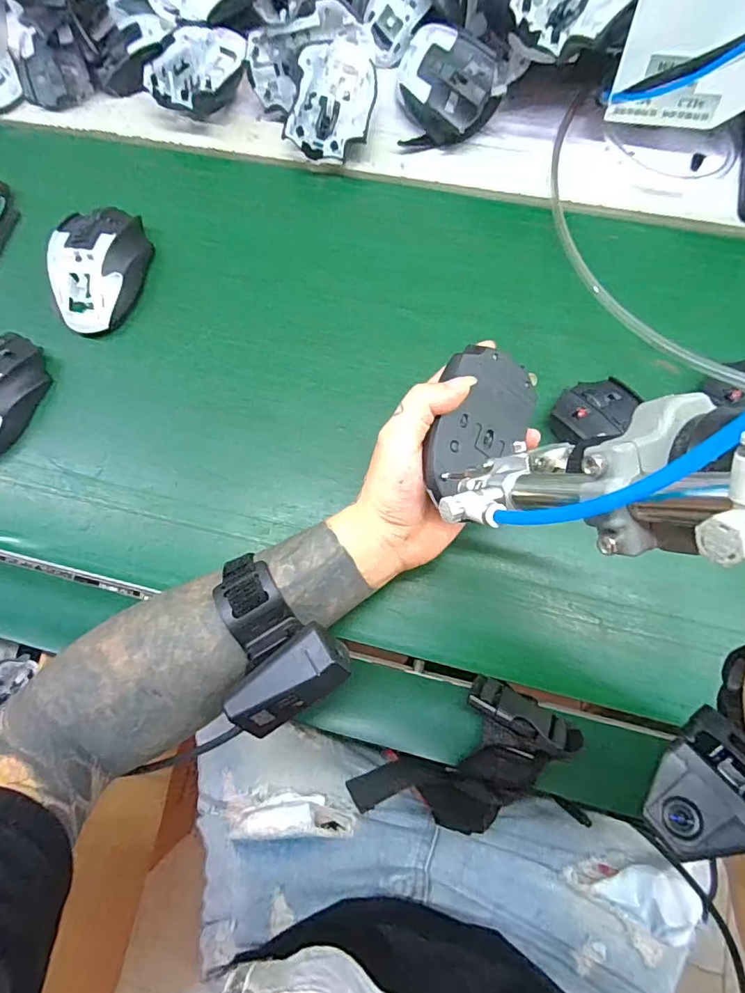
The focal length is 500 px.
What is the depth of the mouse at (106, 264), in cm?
43.1
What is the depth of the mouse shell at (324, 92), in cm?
45.2
